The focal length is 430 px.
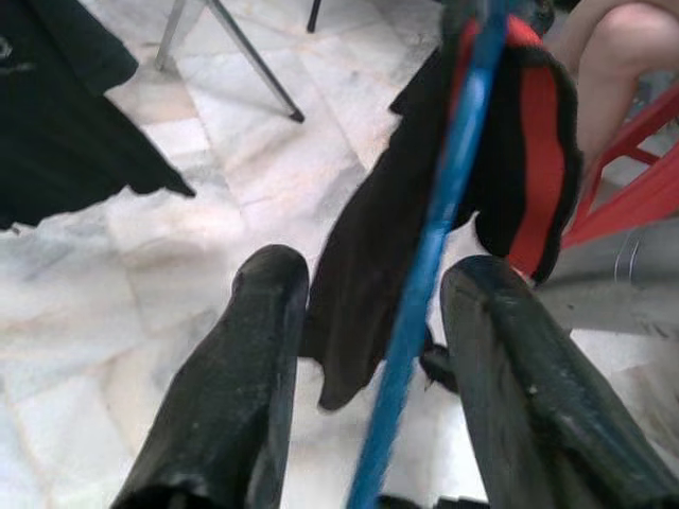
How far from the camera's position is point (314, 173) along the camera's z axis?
1.01 meters

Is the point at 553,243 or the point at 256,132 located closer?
the point at 553,243

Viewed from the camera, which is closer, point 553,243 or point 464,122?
point 464,122

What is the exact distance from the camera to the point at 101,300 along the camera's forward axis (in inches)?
33.84

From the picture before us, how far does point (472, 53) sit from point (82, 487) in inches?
35.07

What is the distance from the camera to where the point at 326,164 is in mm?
1022

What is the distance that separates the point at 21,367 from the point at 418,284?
955mm

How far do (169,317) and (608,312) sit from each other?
0.75m

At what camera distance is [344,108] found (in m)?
1.09

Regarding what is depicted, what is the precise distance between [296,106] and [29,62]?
0.66 metres

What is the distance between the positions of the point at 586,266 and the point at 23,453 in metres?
0.92

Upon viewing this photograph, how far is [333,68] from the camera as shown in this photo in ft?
3.77

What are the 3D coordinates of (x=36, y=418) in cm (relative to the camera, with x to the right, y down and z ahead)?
(-54.2, 29.2, 76.4)

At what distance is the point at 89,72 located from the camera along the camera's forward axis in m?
0.46

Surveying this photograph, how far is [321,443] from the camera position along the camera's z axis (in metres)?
0.77

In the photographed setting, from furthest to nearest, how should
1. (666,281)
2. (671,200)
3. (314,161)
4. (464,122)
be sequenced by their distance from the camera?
(314,161), (671,200), (666,281), (464,122)

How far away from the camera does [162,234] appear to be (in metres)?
0.93

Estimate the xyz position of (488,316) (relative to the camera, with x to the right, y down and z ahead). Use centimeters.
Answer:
(2.7, 1.1, 7.5)

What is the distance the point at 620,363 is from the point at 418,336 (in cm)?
99.5

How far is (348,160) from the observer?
103.1 cm

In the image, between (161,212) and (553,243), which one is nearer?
(553,243)

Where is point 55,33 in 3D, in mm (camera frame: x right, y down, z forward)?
(-280, -221, 421)

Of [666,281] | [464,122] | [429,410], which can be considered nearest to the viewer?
[464,122]
